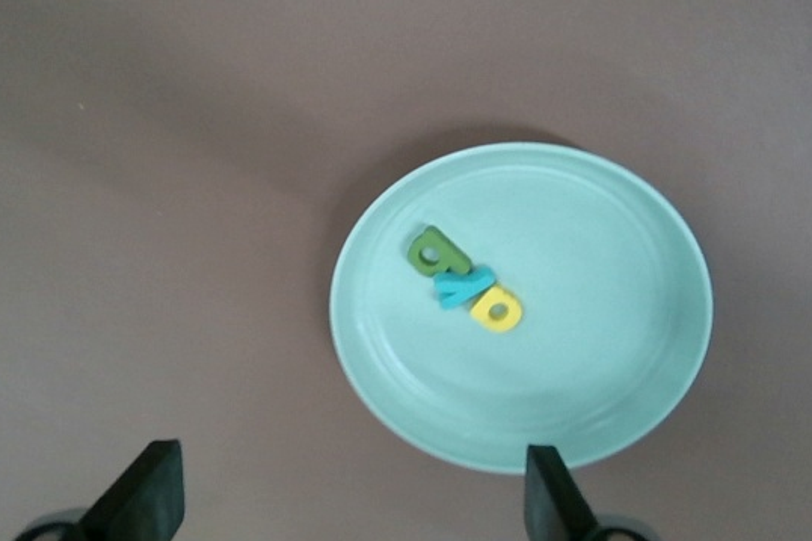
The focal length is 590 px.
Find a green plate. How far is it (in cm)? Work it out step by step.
Position in the image: (590, 378)
Edges: (331, 329), (709, 284)
Size in the image = sqrt((709 - 331)**2 + (329 - 284)**2) = 381 px
Actual size ~ 19.7 cm
Depth = focal length * actual size / size in the image = 590 * 19.7 / 381 = 30.5 cm
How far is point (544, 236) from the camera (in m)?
0.31
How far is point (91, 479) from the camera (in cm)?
43.8
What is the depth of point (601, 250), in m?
0.31
